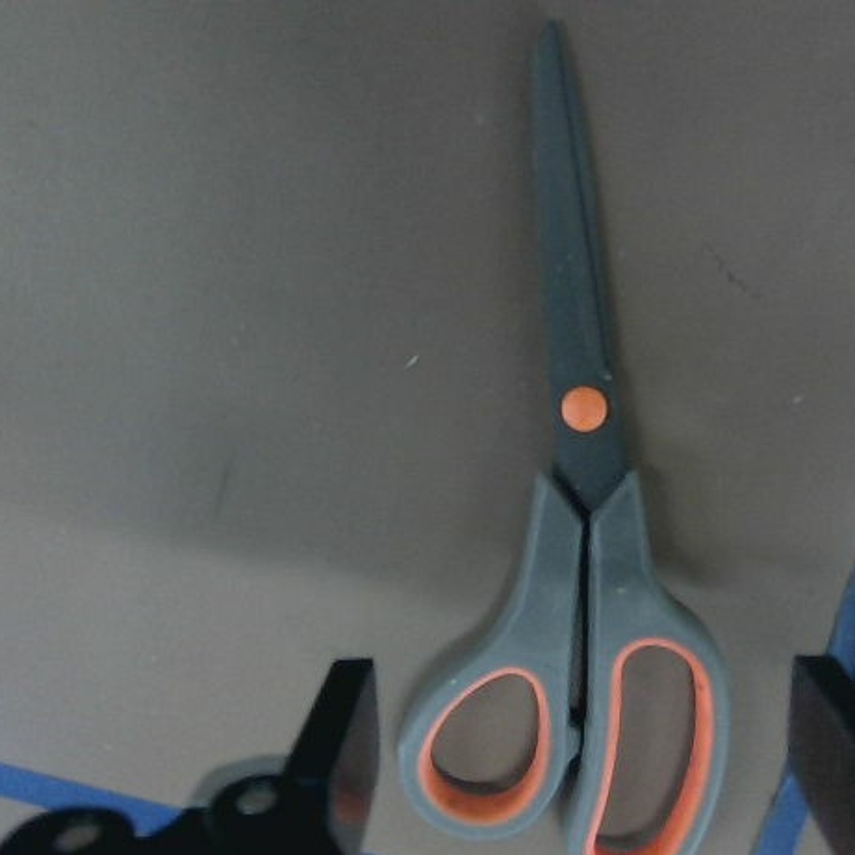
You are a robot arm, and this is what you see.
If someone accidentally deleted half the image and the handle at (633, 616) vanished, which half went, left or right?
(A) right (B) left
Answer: A
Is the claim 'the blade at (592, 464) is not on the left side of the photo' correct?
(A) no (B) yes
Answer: B
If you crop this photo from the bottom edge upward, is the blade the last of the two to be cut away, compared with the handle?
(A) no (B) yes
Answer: B
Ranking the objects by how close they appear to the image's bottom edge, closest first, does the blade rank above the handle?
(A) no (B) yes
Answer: A
